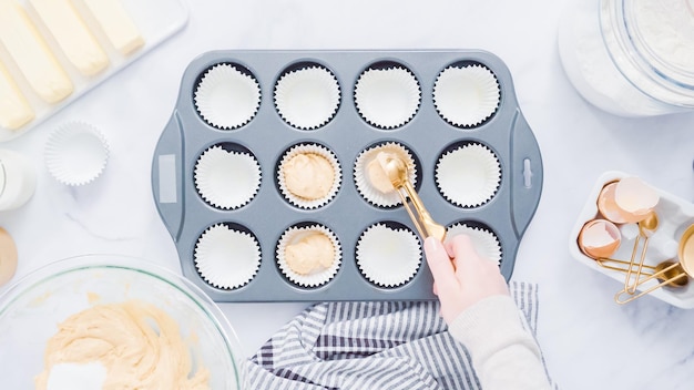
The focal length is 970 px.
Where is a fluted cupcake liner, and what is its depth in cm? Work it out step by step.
Location: (226, 177)
Edge pixels: (195, 167), (259, 187)
Span in pixels = √((259 − 195)² + (187 − 167)²) = 67 px
Real span ≈ 7.0 cm
Distance from the camera = focal length × real span ÷ span in pixels = 970 × 7.0 ÷ 67 = 101.3 cm
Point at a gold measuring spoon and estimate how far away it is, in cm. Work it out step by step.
Location: (409, 193)
Edge pixels: (383, 152), (440, 240)
Span in pixels = √((440 − 383)² + (240 − 152)²) = 105 px
Real span ≈ 10.5 cm
Distance from the camera = focal length × real span ÷ span in pixels = 970 × 10.5 ÷ 105 = 97.0 cm
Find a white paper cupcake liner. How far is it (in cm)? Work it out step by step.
Location: (227, 96)
Edge pixels: (197, 84), (257, 110)
Span in pixels = √((257 − 197)² + (110 − 84)²) = 65 px
Real span ≈ 6.7 cm
Distance from the camera = focal length × real span ÷ span in pixels = 970 × 6.7 ÷ 65 = 100.0 cm
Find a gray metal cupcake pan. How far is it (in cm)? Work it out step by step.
Location: (348, 150)
Edge pixels: (152, 183), (541, 160)
Span in pixels = √((541 − 152)² + (183 − 160)²) = 390 px
Real span ≈ 39.4 cm
Distance from the camera = focal length × real span ÷ span in pixels = 970 × 39.4 ÷ 390 = 98.0 cm
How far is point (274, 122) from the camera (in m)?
0.978
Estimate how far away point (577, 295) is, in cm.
103.5
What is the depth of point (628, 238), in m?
0.999
